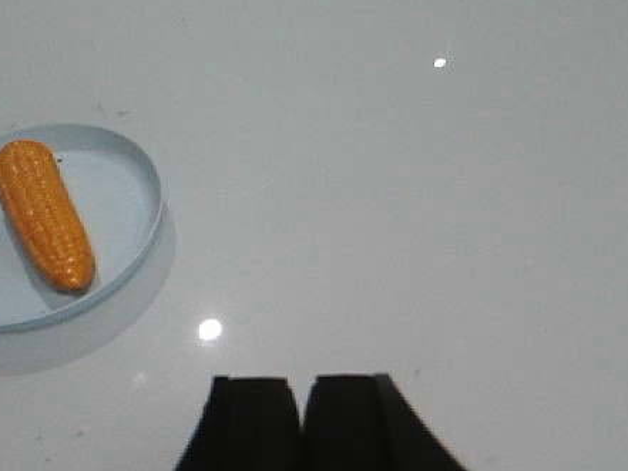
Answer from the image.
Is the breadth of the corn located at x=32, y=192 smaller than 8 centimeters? Yes
